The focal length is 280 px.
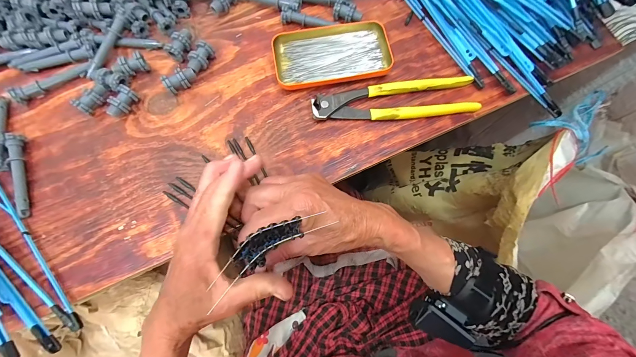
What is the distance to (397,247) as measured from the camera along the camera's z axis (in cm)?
27.8

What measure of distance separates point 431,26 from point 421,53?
0.040 metres

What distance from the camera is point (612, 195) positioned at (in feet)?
1.595

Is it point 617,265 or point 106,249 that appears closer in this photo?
point 106,249

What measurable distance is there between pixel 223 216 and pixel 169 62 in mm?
257

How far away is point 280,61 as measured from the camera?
36.3cm

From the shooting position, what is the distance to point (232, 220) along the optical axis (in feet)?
1.022

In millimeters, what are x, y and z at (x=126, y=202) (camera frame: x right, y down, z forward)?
(-217, 27, 319)

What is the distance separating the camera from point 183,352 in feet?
0.859

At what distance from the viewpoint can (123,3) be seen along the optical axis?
1.202 ft

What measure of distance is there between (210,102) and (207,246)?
0.641 feet

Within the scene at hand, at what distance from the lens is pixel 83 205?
0.315 meters

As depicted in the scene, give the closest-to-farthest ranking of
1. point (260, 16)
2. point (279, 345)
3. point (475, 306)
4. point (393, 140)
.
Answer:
point (475, 306) → point (393, 140) → point (260, 16) → point (279, 345)

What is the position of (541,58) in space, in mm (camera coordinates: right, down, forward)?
(272, -146, 344)

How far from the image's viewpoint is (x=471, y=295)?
287mm

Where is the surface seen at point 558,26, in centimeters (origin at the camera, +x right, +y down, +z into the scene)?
(27.9, -17.7, 32.8)

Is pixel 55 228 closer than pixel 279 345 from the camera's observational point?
Yes

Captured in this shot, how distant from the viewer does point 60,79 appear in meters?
0.364

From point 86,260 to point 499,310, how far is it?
43.1 cm

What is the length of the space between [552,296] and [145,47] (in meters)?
0.551

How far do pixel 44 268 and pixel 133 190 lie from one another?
11.3cm

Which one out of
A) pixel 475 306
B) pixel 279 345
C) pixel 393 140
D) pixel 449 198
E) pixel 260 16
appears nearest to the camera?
pixel 475 306
